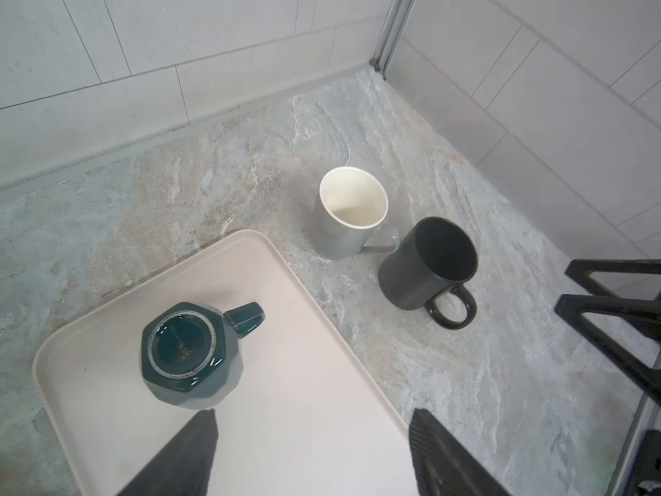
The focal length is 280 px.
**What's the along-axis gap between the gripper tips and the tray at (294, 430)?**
12.2 cm

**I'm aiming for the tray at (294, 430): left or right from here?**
left

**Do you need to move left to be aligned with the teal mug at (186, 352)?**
yep

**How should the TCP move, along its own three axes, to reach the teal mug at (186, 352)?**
left: 9.3 cm / down: 5.8 cm / forward: 8.8 cm

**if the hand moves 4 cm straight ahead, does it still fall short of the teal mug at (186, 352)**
yep

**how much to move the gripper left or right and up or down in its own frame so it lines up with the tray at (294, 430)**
left: 2.1 cm / down: 19.2 cm

